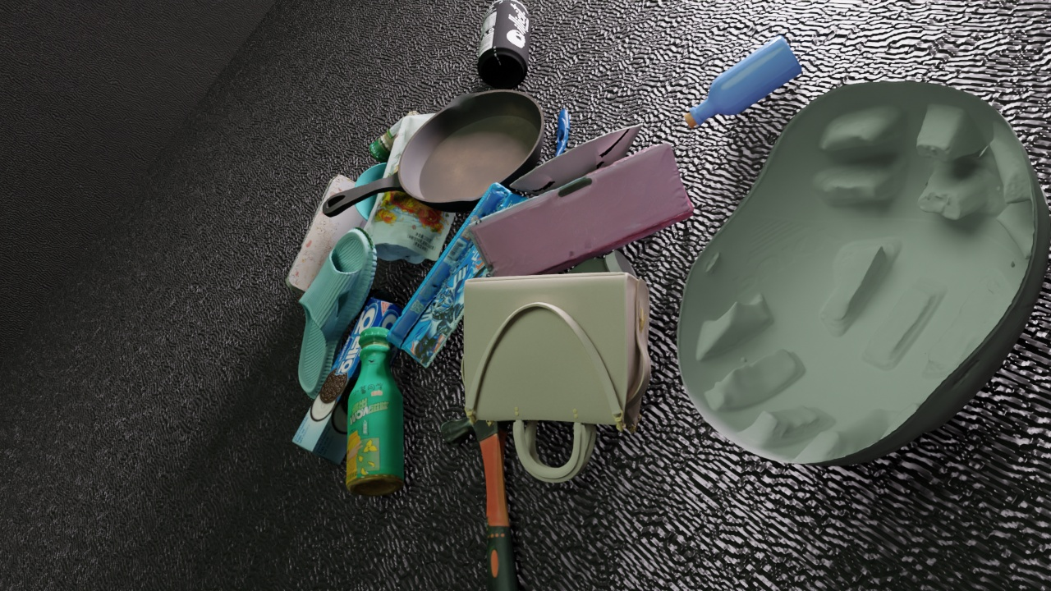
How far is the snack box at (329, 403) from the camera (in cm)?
103.3
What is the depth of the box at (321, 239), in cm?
127.2
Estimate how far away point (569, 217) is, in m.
0.760
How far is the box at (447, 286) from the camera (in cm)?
94.8
